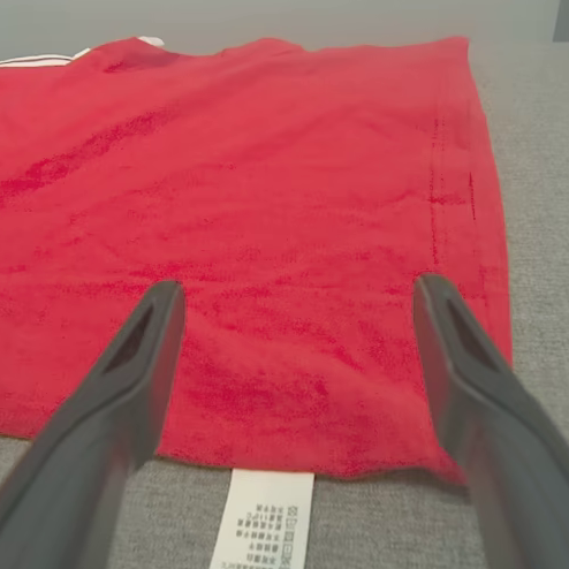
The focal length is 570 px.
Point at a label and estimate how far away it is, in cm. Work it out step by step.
Location: (258, 533)
Endpoints: (219, 525), (307, 536)
Span in pixels = √((307 − 219)² + (536 − 525)²) = 89 px
Real span ≈ 2.4 cm
Distance from the camera = focal length × real span ÷ span in pixels = 570 × 2.4 ÷ 89 = 15.4 cm
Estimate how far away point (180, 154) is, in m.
0.290
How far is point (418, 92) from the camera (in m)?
0.312
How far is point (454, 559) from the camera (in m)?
0.143
